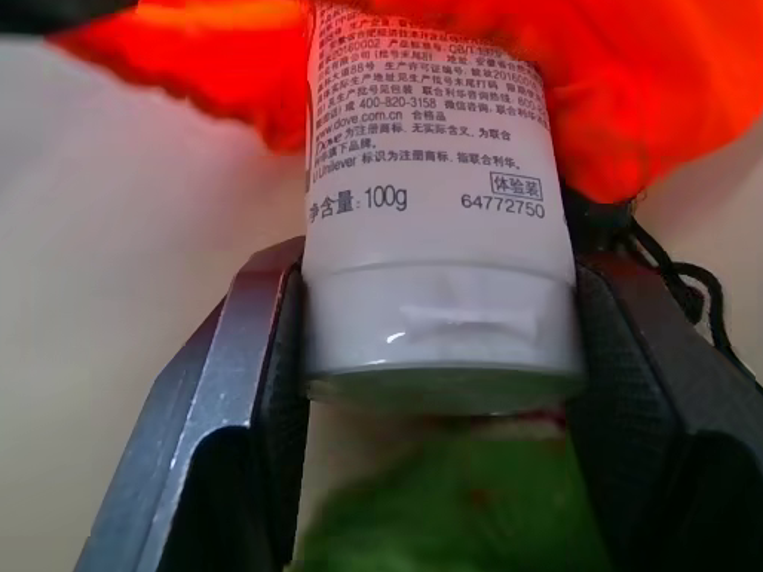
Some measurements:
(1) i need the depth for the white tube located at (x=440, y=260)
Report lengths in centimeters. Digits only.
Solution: 7.1
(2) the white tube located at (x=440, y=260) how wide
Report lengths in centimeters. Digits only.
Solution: 3.6
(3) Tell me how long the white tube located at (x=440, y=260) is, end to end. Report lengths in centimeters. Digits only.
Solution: 5.5
